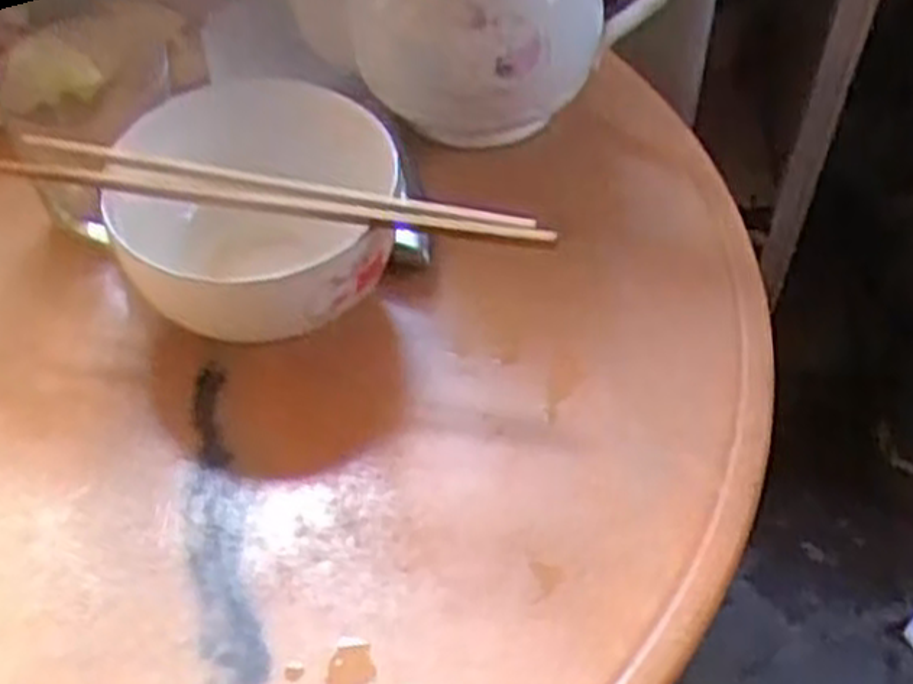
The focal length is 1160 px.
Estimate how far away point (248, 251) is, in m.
0.47
